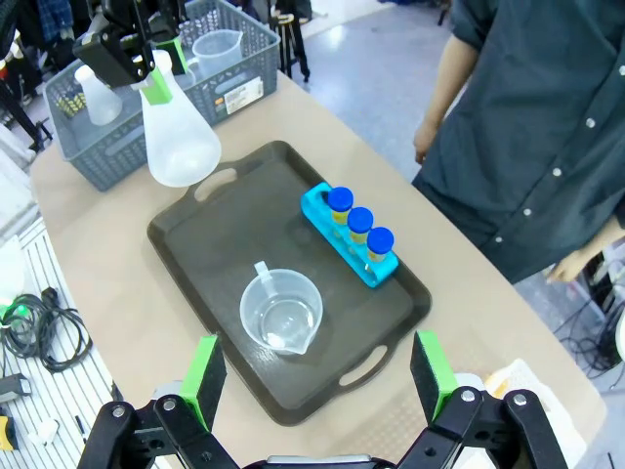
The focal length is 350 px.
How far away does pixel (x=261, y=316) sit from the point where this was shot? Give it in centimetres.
50.1 cm from the camera.
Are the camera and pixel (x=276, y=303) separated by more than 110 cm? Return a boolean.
False
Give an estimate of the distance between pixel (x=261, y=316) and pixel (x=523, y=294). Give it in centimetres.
~137.6 cm
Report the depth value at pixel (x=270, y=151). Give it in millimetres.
613 mm, roughly.
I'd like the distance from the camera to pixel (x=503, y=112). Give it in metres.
About 0.479 m from the camera.
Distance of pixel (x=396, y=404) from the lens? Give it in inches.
Its depth is about 18.2 in.
